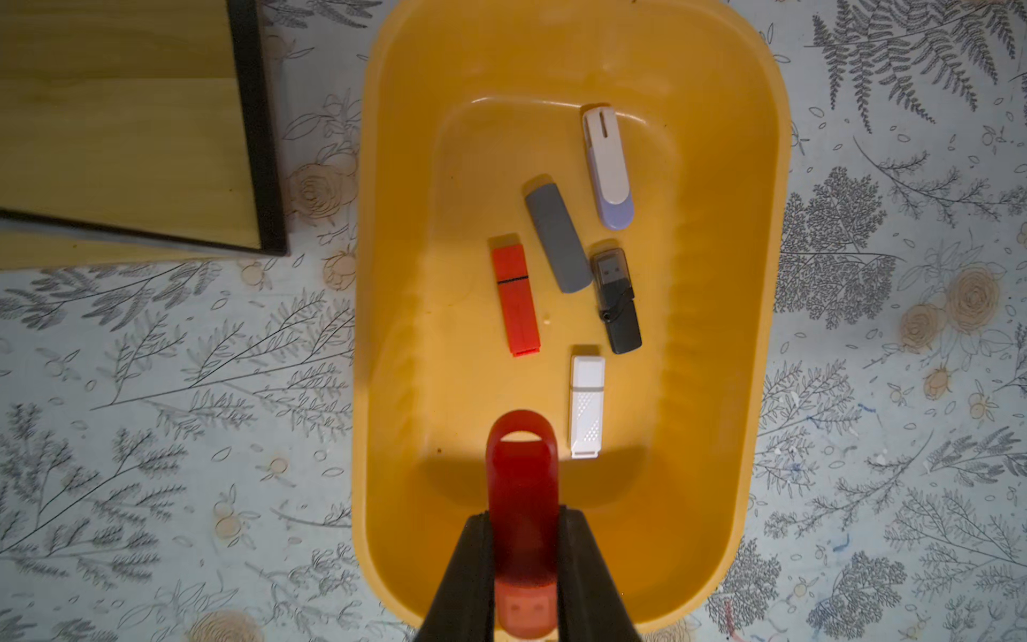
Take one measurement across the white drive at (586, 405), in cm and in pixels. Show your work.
Physical size: about 5.6 cm
Edge pixels: (585, 458), (588, 355)
Size in pixels = sqrt((588 - 585)^2 + (458 - 355)^2) = 103 px
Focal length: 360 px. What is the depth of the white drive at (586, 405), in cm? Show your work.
Distance = focal length * physical size / size in pixels = 360 * 5.6 / 103 = 19.6 cm
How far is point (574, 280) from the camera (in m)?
0.192
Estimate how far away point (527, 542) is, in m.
0.083
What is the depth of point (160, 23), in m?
0.160
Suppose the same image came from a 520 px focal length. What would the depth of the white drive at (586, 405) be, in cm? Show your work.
Distance = focal length * physical size / size in pixels = 520 * 5.6 / 103 = 28.3 cm
